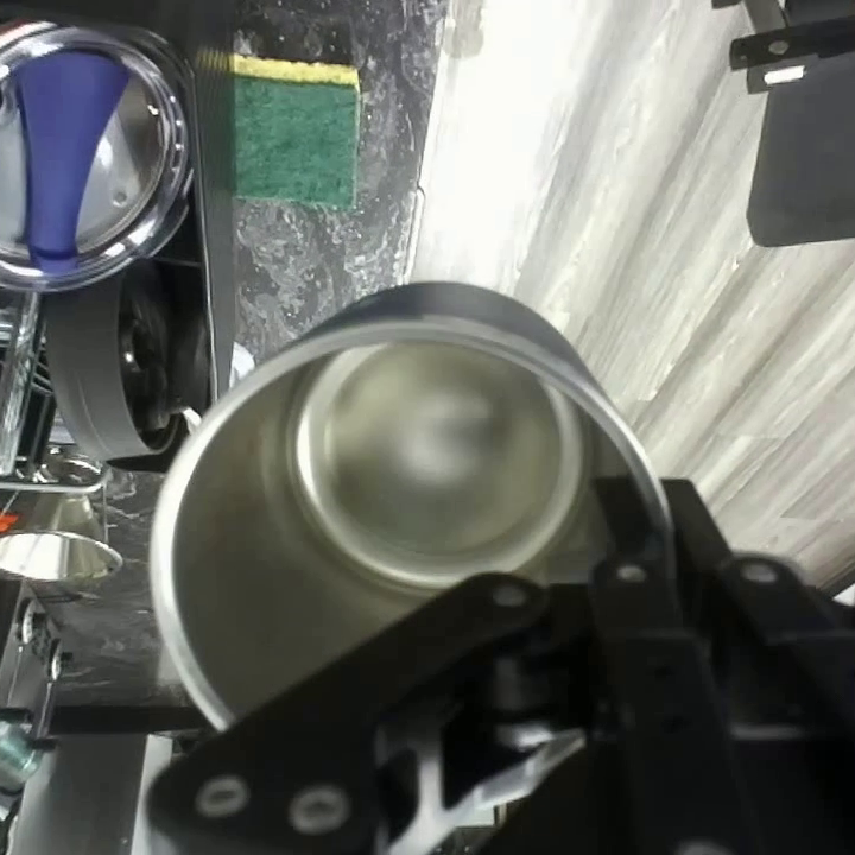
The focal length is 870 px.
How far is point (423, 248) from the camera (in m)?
1.771
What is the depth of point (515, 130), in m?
1.534
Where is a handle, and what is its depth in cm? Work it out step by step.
Pixel: (73, 84)
Endpoints: (25, 238), (77, 53)
Size in the image = sqrt((77 - 25)**2 + (238 - 53)**2) = 192 px
True size ~ 5.8 cm
Depth = focal length * true size / size in the image = 870 * 5.8 / 192 = 26.3 cm
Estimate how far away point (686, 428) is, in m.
2.388
